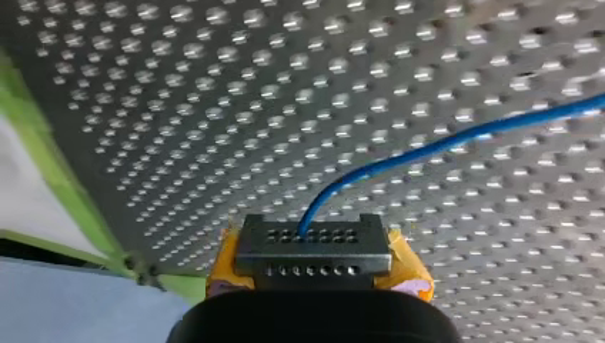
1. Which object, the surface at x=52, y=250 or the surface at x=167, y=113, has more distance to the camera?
The surface at x=52, y=250
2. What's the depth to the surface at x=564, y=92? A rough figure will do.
Roughly 0.18 metres
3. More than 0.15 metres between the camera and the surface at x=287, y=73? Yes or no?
Yes
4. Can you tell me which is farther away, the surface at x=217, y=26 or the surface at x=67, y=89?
The surface at x=67, y=89
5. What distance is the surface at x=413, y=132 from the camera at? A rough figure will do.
Roughly 0.22 metres
